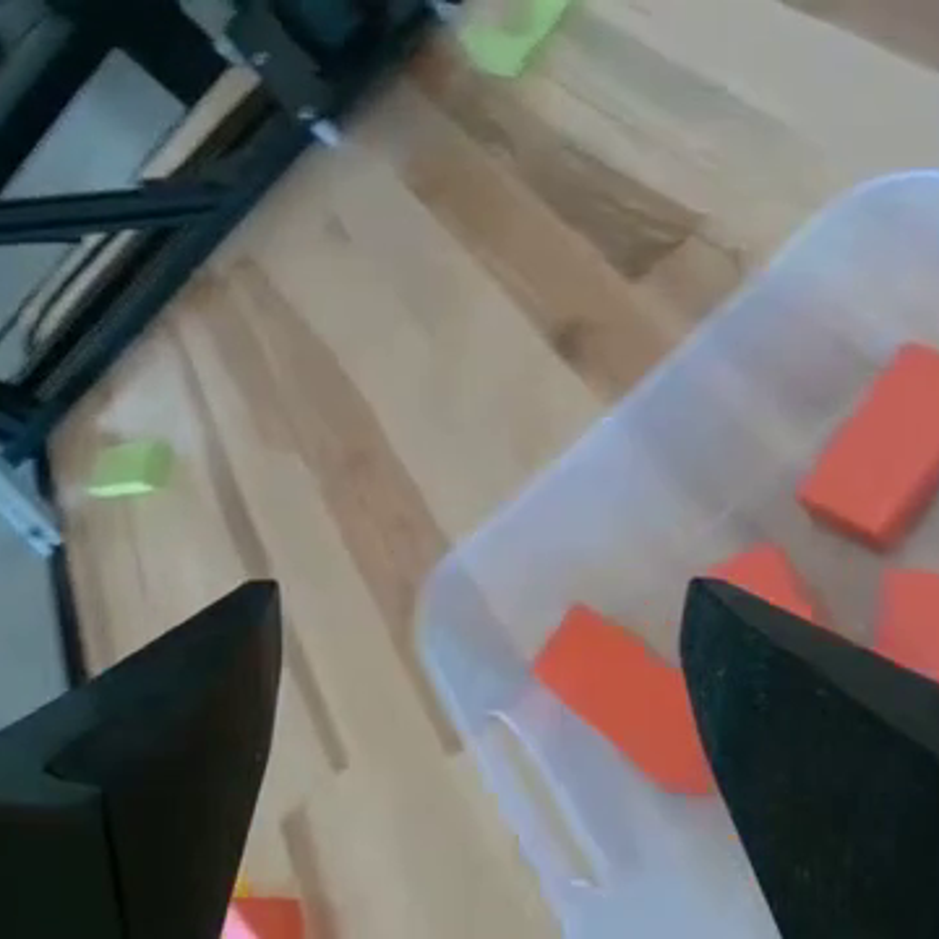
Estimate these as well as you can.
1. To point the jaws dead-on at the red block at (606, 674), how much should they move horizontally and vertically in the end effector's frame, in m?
right 0.054, down 0.099
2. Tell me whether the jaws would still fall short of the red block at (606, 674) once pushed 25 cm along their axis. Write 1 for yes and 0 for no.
0
